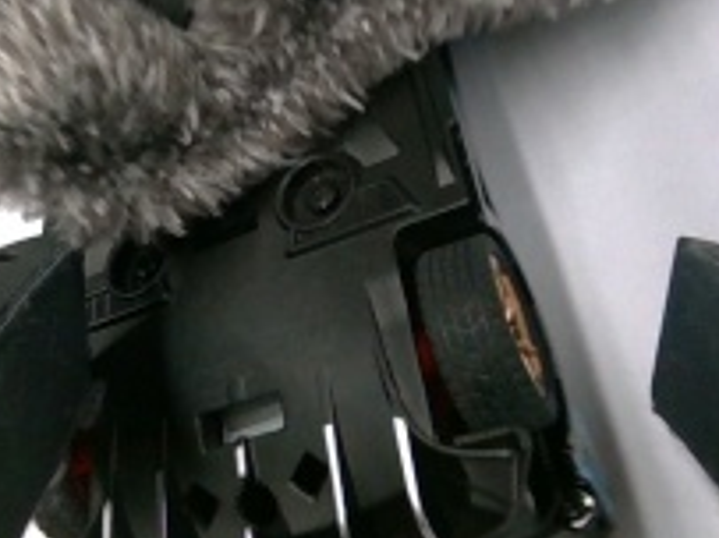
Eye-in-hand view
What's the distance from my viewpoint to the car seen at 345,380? approx. 0.078 m
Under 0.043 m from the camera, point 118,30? no
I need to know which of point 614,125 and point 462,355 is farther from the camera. point 614,125
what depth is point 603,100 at approx. 0.133 m
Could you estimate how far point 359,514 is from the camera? approx. 0.081 m
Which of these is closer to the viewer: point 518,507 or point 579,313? point 518,507
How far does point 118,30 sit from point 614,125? approx. 0.084 m
